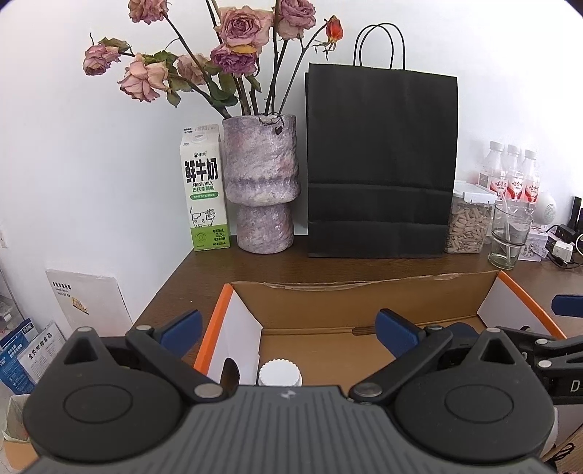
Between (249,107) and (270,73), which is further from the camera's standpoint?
(270,73)

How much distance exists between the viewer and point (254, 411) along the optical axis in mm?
52

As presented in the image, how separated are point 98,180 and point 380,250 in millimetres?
688

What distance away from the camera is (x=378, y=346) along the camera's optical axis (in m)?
0.271

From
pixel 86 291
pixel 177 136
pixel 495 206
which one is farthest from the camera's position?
pixel 86 291

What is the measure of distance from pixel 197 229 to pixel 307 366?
0.336 m

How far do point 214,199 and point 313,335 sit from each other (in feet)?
0.990

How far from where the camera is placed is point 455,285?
27.0 centimetres

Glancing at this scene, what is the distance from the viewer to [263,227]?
1.528ft

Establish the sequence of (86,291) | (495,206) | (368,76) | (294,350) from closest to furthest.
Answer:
(294,350) → (368,76) → (495,206) → (86,291)

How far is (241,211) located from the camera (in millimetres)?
469

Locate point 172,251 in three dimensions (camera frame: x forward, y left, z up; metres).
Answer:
(0.631, 0.289, -0.017)

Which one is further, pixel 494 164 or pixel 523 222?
pixel 494 164

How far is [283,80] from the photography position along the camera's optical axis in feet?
1.443

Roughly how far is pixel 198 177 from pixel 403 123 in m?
0.358

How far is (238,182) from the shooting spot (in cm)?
42.7

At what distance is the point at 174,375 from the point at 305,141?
0.459 m

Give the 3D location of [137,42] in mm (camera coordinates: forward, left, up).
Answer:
(416, 345, 458)

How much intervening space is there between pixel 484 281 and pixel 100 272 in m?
0.926

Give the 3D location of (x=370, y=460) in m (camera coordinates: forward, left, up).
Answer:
(0.037, -0.015, -0.040)

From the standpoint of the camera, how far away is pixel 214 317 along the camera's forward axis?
0.723ft

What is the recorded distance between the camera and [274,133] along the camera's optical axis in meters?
0.394

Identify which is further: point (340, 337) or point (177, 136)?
point (177, 136)
